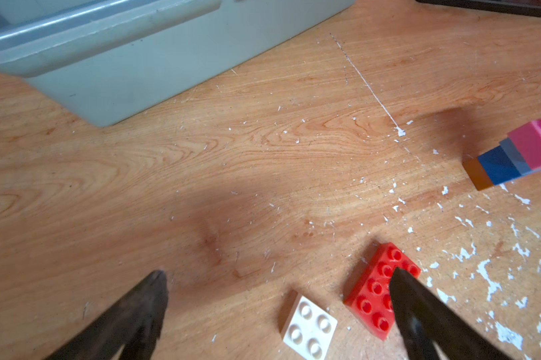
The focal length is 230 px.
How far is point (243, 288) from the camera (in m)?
0.195
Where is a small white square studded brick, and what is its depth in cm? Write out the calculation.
Pixel: (308, 330)
Edge pixels: (287, 320), (331, 339)
Size in the image = √((331 - 287)² + (339 - 320)²) = 48 px
Physical size ≈ 3.5 cm
Depth = focal length × physical size / size in the image = 230 × 3.5 / 48 = 16.8 cm
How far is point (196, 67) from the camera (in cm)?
24.7
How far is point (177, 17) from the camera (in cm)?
18.5
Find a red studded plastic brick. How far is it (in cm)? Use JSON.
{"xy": [369, 302], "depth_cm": 17.8}
